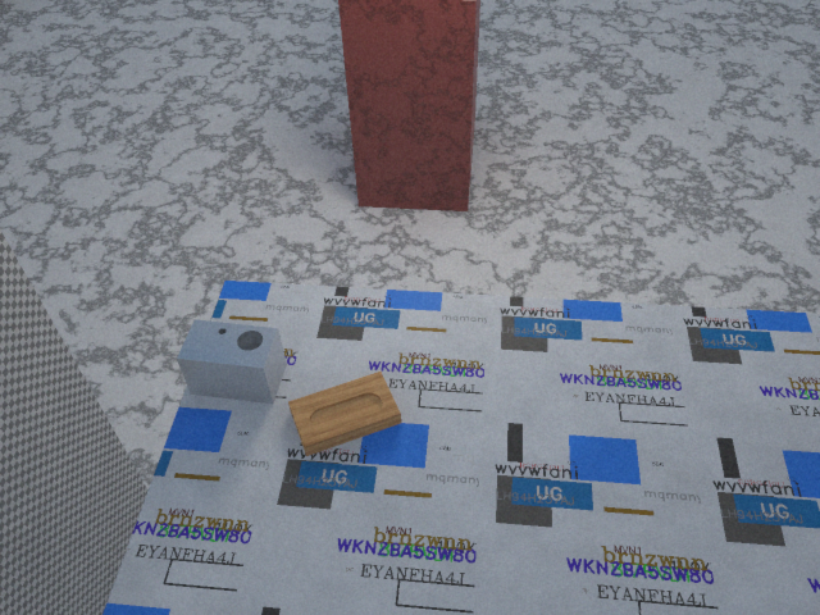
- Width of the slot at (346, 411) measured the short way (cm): 3.4
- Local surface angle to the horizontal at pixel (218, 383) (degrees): 90
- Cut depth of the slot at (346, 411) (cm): 0.4
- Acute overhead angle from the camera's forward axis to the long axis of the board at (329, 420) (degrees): 70
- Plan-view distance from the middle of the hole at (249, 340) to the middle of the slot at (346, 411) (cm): 13.1
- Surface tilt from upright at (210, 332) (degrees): 90
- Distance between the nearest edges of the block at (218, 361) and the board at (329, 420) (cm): 2.4
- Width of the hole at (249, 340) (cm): 3.0
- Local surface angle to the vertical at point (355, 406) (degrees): 89
